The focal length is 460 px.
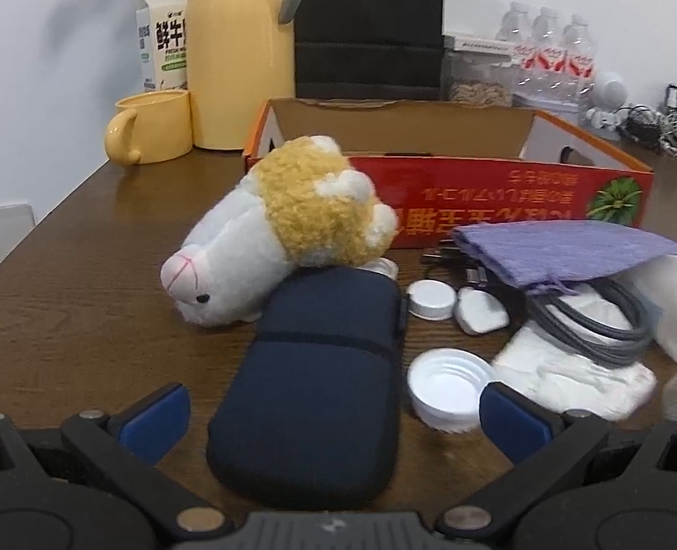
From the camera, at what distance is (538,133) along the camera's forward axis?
0.49m

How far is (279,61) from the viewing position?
50.9cm

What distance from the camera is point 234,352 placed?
0.767 ft

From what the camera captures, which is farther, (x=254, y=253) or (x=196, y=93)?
(x=196, y=93)

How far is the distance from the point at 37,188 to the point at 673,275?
103.9cm

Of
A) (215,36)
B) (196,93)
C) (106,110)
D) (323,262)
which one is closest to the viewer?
(323,262)

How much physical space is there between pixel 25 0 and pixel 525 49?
36.77 inches

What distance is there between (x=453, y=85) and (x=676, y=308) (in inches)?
20.92

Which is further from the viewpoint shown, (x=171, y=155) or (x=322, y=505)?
(x=171, y=155)

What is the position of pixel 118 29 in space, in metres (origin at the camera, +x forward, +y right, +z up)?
(0.662, -0.393, 0.439)

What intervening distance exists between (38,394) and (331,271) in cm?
17.4

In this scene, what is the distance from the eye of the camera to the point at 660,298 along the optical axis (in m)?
0.23

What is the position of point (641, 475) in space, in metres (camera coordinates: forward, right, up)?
(0.062, 0.054, -0.036)

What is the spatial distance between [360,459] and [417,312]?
0.395ft

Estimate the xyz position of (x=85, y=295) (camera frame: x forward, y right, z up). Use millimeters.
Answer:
(274, -170, -14)

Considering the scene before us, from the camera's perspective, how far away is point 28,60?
0.66 m

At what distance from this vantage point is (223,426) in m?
0.16

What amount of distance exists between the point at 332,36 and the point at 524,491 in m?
0.67

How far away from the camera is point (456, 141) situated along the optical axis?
20.21 inches

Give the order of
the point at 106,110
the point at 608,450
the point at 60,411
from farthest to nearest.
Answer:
the point at 106,110
the point at 60,411
the point at 608,450

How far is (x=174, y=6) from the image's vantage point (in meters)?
0.52

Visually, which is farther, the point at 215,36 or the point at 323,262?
the point at 215,36

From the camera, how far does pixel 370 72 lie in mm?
635
